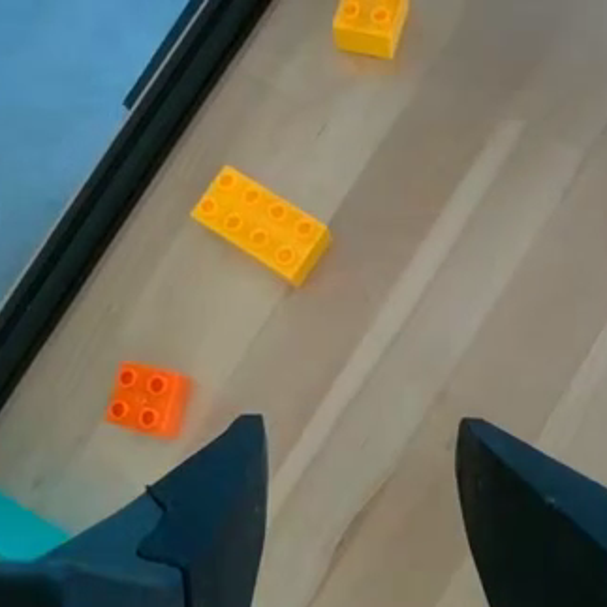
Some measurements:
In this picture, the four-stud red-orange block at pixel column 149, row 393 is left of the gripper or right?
left
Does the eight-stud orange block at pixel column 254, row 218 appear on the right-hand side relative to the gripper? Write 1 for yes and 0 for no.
0
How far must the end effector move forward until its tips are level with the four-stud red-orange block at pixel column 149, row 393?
around 0.177 m
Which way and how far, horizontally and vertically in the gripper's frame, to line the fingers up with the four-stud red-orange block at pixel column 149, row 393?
left by 0.088 m and down by 0.069 m
